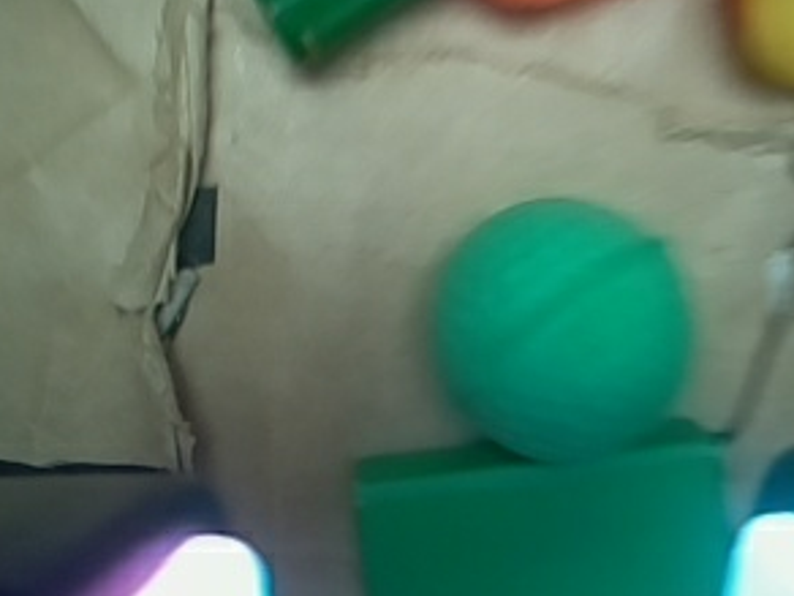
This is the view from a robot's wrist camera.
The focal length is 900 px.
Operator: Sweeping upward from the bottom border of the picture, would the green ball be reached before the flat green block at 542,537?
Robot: no
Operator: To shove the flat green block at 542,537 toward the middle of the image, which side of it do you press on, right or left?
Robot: right
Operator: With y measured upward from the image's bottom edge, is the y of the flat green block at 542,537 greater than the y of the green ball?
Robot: no
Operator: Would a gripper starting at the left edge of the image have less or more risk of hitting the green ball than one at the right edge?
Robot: less
